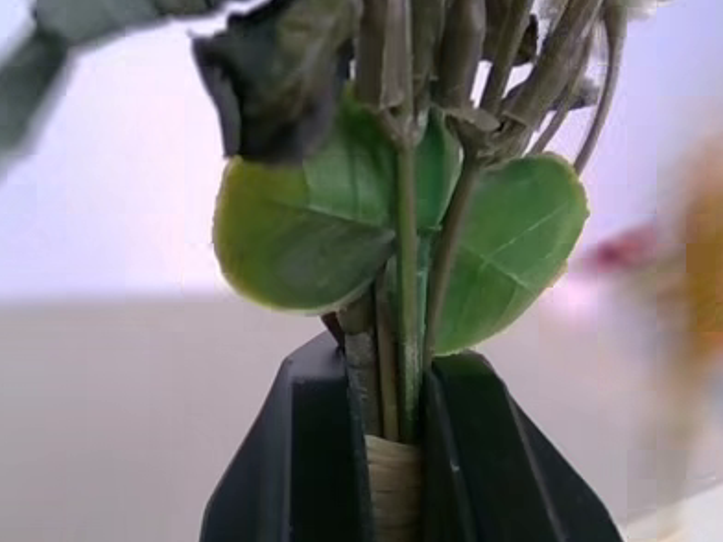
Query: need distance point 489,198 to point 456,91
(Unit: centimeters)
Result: Close to 1.3 centimeters.
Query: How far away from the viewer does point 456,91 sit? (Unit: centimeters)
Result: Point 456,91 sits about 8.2 centimeters away.
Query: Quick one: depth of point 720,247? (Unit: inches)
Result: 10.9 inches.
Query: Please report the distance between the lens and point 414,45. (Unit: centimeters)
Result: I'd estimate 8.0 centimeters.
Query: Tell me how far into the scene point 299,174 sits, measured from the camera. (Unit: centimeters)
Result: Somewhere near 8.0 centimeters.
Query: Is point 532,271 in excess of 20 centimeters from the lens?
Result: no
